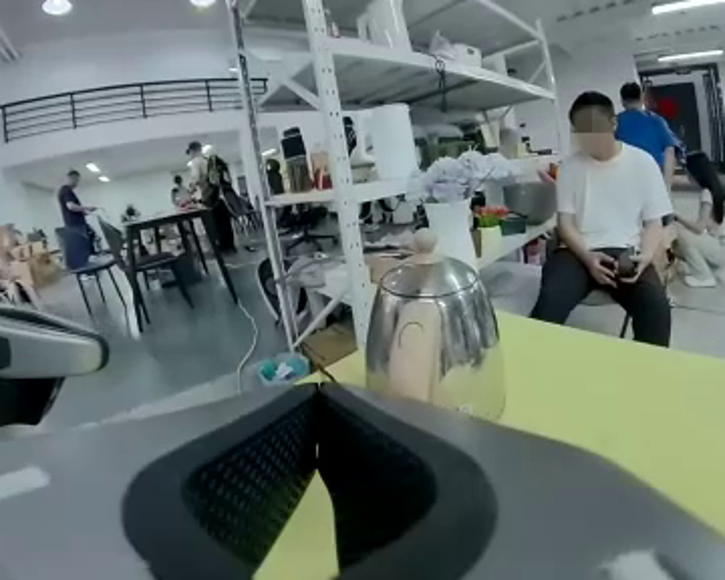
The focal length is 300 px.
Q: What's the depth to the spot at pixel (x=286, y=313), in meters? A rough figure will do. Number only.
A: 1.40
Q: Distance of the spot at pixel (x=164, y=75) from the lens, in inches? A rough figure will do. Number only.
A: 170
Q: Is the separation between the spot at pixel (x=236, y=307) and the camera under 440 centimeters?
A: yes
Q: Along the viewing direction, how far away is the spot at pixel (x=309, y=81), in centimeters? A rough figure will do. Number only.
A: 90
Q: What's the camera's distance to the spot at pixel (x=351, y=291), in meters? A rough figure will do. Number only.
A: 0.89
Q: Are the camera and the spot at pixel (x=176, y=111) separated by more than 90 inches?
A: yes
